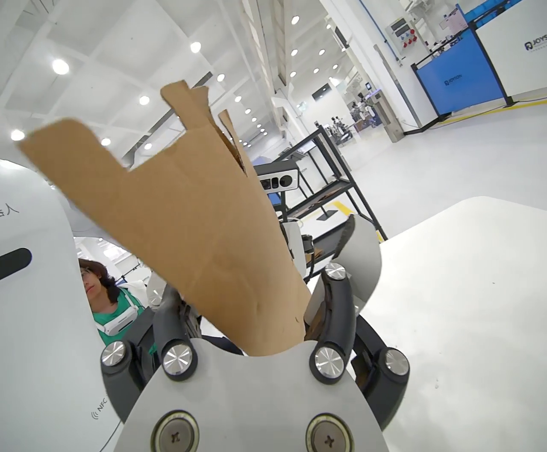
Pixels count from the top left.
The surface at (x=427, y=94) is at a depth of 317.7 cm.
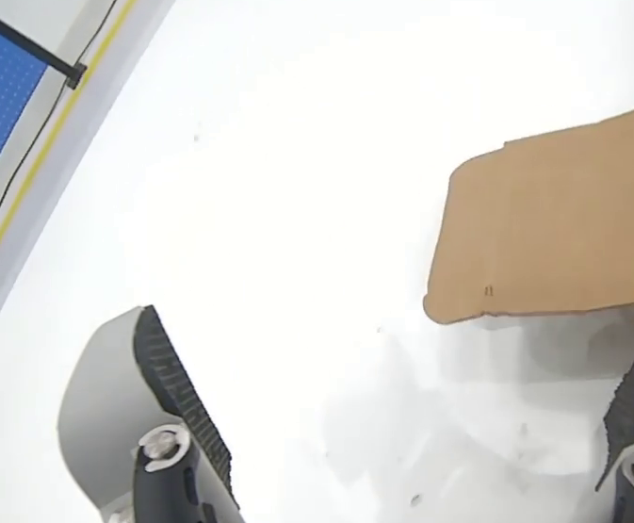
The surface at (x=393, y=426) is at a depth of 15.7 cm.
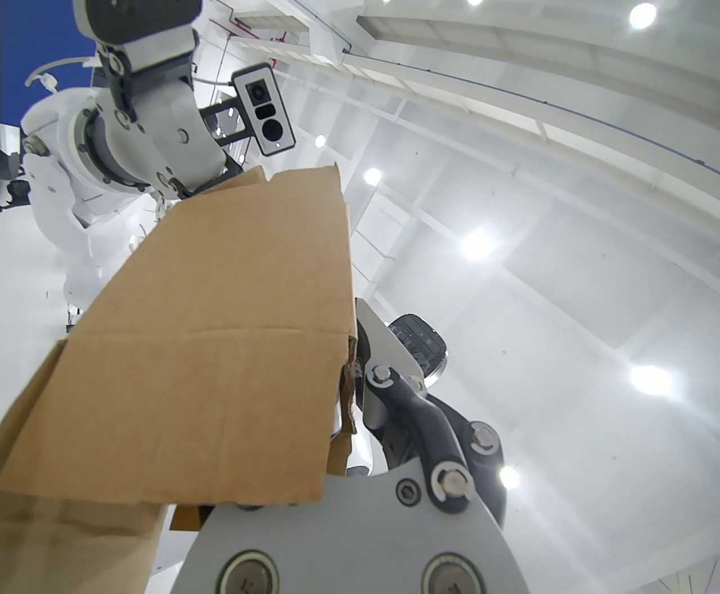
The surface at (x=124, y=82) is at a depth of 12.4 cm.
